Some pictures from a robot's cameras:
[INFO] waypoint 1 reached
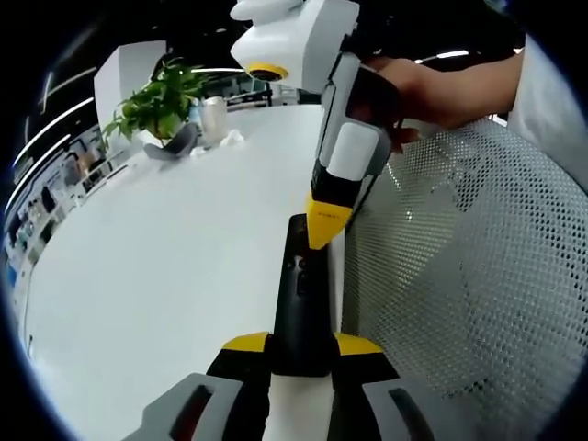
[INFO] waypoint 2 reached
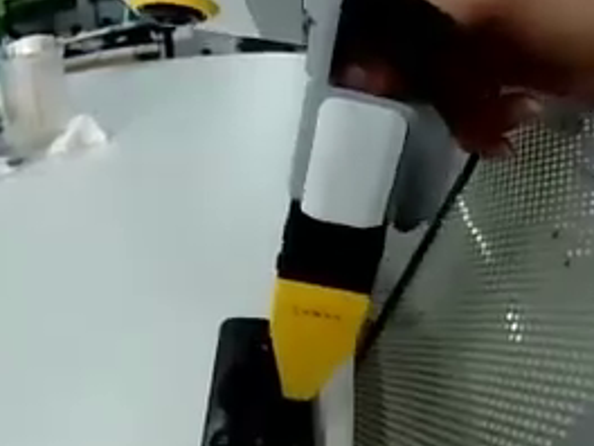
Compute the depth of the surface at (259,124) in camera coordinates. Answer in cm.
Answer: 53.7
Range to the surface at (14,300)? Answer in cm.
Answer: 23.2
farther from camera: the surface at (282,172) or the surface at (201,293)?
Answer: surface at (282,172)
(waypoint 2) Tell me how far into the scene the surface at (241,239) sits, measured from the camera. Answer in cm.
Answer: 28.6
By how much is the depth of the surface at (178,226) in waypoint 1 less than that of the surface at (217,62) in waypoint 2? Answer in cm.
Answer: 95.9
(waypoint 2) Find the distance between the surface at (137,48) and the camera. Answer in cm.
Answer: 235.2
